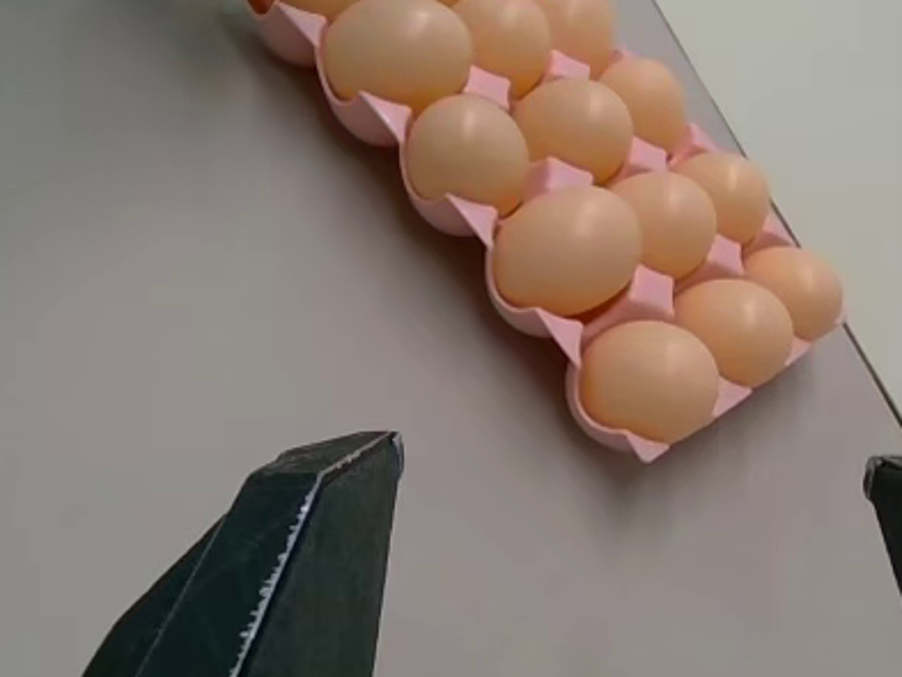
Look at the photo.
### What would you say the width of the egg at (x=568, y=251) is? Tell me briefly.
Approximately 1.8 inches.

